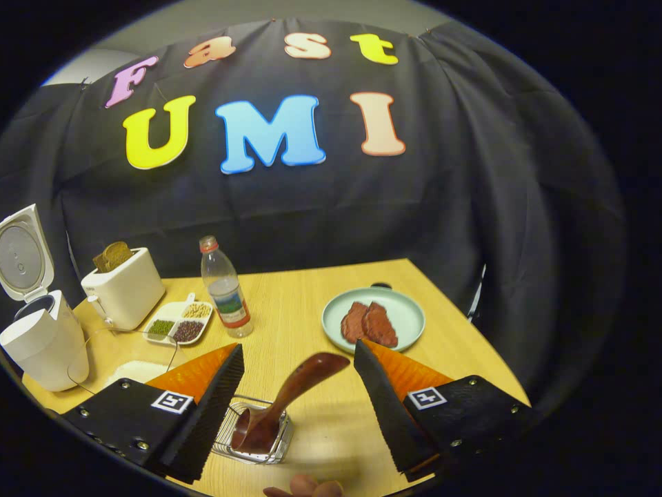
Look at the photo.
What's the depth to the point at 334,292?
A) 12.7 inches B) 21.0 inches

B

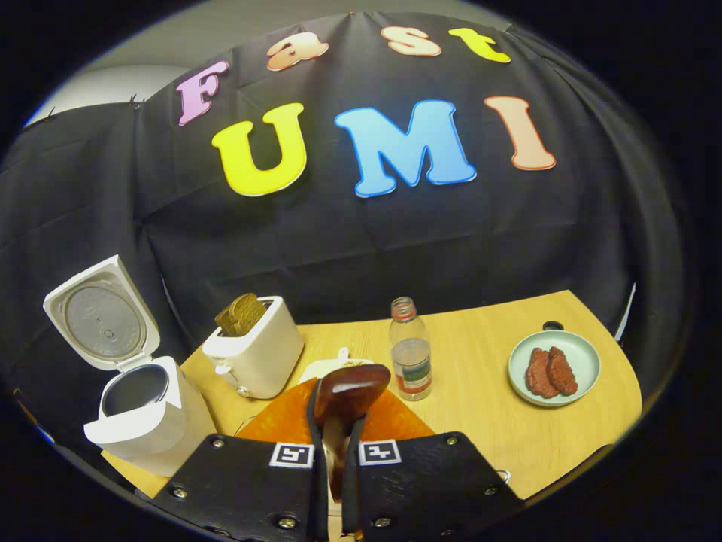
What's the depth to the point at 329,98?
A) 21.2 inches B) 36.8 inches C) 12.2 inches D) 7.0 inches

A

